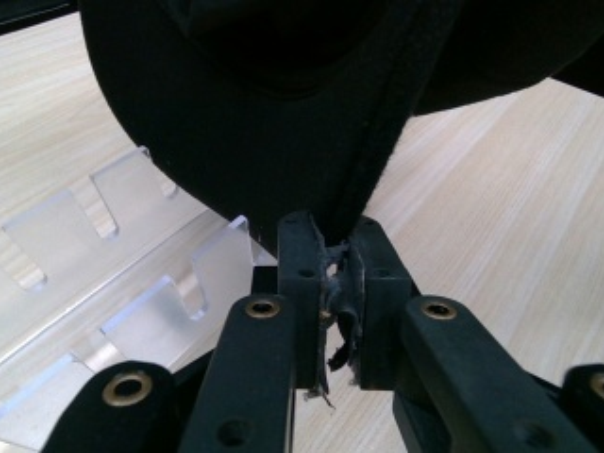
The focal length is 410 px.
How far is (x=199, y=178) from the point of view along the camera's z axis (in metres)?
0.183

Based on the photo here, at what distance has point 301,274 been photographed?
0.268 feet

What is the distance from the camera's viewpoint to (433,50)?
72 millimetres

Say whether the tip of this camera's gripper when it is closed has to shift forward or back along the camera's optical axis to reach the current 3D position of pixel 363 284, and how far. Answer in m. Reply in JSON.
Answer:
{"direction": "back", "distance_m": 0.032}

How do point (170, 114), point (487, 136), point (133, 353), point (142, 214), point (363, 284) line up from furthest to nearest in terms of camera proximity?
1. point (487, 136)
2. point (142, 214)
3. point (170, 114)
4. point (133, 353)
5. point (363, 284)

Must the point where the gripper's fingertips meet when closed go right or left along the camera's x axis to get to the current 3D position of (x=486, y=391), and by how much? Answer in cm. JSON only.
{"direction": "right", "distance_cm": 1.7}

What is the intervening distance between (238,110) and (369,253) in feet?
0.296

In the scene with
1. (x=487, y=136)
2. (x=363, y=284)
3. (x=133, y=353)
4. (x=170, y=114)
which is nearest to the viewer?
(x=363, y=284)

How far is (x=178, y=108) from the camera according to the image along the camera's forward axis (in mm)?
172

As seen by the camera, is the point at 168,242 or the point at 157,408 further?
the point at 168,242

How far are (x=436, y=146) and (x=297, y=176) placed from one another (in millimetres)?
225

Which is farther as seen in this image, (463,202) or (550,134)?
(550,134)

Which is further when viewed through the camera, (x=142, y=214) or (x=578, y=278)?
(x=578, y=278)

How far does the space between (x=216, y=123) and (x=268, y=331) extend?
0.120 metres

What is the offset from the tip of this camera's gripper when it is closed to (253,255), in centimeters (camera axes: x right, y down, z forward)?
(-2.9, 0.7, 7.6)

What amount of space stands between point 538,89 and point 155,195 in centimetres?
37.0

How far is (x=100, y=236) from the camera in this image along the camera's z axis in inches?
7.58

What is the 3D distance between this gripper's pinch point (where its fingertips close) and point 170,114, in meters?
0.106

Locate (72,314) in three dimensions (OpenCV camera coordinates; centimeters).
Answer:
(-11.5, 4.4, 20.0)

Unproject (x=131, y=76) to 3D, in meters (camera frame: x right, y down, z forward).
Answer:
(-0.074, -0.065, 0.174)

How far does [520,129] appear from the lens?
34.5 cm

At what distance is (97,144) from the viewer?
29.1 cm

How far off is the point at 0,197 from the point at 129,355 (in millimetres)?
177

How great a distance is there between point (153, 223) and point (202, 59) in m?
0.098

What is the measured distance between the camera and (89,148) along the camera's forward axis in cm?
28.8

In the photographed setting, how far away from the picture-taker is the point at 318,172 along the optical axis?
0.108 meters

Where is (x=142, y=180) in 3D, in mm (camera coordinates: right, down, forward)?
(-78, -23, 196)
